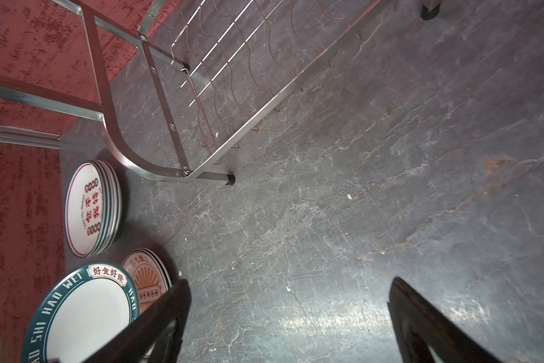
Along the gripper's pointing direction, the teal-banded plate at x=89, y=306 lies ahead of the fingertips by 15.0 centimetres.
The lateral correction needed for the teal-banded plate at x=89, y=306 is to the left.
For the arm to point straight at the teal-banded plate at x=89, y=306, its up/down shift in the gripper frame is 24.6 centimetres down.
